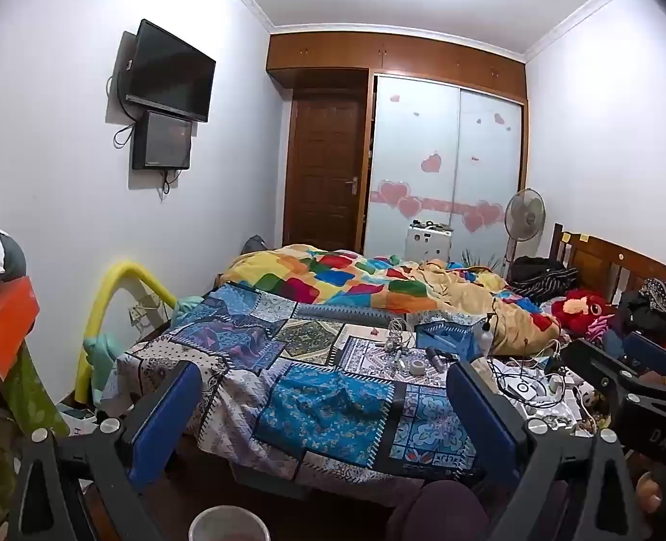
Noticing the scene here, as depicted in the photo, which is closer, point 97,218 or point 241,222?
point 97,218

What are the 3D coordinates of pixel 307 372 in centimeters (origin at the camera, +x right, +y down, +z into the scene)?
(-5.7, 23.3, 64.8)

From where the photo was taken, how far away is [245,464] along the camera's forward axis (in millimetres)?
510

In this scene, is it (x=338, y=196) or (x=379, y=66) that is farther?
(x=338, y=196)

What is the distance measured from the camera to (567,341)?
3.213 ft

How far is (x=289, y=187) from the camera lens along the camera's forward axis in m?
3.244

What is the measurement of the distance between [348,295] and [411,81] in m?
2.229

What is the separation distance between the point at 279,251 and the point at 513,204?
1752 millimetres

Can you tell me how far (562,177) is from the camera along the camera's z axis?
1.629 metres

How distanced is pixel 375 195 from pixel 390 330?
6.132ft

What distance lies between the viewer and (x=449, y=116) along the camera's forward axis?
7.376 ft

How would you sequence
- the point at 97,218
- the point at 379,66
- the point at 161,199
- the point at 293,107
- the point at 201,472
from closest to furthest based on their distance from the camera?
the point at 201,472, the point at 97,218, the point at 161,199, the point at 379,66, the point at 293,107

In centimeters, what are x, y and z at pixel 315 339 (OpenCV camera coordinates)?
(-4.9, 19.1, 80.3)

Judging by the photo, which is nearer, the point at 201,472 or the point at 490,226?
the point at 201,472

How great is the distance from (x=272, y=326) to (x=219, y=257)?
1469mm

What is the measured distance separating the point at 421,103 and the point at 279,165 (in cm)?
169.7

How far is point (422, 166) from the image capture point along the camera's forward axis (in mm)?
2413

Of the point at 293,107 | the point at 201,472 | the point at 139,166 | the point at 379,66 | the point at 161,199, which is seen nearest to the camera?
the point at 201,472

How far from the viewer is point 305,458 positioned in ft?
1.644

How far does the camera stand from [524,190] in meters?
1.868

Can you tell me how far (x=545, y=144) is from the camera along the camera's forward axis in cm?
183.3

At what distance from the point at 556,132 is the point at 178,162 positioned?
2655mm

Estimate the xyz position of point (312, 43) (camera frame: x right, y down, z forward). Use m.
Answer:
(-0.177, -2.162, 2.190)
